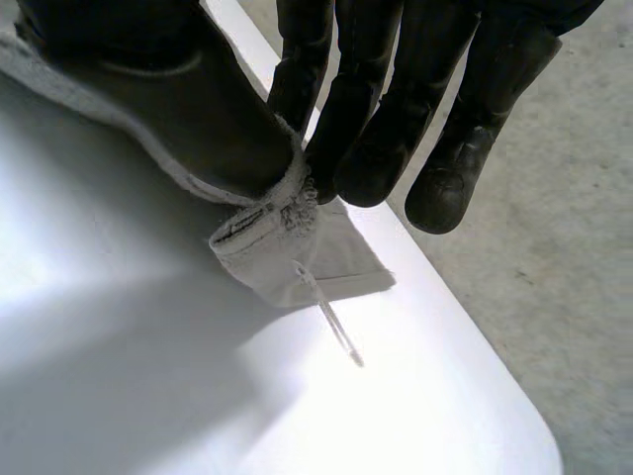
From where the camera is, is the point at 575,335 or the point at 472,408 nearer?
the point at 472,408

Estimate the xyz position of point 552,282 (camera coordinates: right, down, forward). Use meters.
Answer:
(0.365, 0.074, 0.589)

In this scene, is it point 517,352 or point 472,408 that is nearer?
point 472,408

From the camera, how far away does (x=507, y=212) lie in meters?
0.61

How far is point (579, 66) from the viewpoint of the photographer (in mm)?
545

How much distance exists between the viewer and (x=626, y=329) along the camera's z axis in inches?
21.70

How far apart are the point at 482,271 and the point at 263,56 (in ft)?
1.76

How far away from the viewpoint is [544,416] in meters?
0.61

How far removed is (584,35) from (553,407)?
21.82 inches

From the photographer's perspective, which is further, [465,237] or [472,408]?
[465,237]

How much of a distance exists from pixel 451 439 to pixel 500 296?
331 millimetres

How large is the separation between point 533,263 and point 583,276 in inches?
2.62

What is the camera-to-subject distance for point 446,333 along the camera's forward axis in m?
0.53

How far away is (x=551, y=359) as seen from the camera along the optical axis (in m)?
0.60

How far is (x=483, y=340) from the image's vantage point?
625 mm

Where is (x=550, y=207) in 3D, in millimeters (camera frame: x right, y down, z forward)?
(356, -40, 580)

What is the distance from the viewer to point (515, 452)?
45.3 cm
